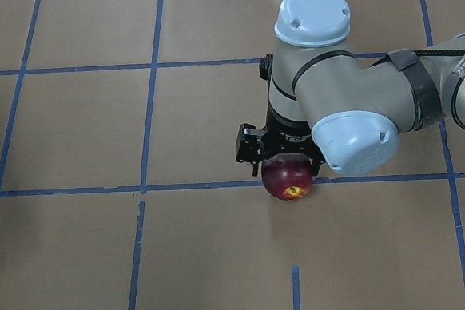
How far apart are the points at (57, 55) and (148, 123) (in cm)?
23.4
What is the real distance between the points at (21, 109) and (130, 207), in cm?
28.8
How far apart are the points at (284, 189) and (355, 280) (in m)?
0.170
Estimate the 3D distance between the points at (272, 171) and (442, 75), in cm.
33.8
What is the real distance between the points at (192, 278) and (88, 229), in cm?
18.7
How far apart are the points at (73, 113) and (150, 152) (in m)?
0.163
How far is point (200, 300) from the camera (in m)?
0.815
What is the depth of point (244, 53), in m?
0.992
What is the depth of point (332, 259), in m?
0.830
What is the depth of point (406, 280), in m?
0.807
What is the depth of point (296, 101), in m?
0.646
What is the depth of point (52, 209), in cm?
89.0
